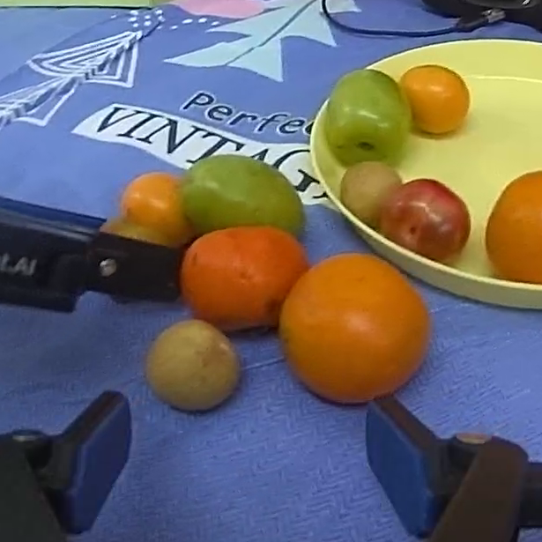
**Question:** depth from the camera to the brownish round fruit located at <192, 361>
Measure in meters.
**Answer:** 0.181 meters

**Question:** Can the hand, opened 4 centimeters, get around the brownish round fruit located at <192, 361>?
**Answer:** yes

